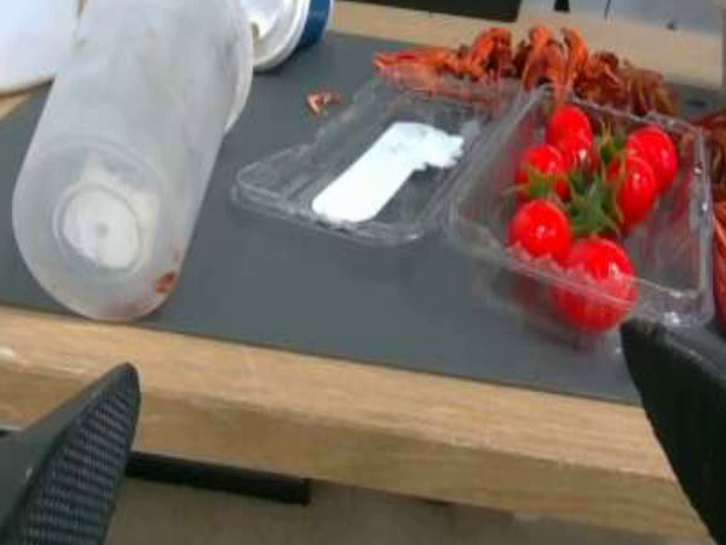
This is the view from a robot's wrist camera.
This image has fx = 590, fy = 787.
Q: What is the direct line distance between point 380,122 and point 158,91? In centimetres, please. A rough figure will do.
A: approximately 20 centimetres
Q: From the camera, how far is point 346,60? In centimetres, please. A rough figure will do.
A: approximately 51 centimetres
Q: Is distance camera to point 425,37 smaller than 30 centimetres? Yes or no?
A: no
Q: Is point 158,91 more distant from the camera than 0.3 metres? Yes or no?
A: no
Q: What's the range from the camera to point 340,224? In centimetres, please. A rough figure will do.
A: approximately 27 centimetres
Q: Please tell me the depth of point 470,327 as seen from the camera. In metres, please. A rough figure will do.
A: approximately 0.24 metres
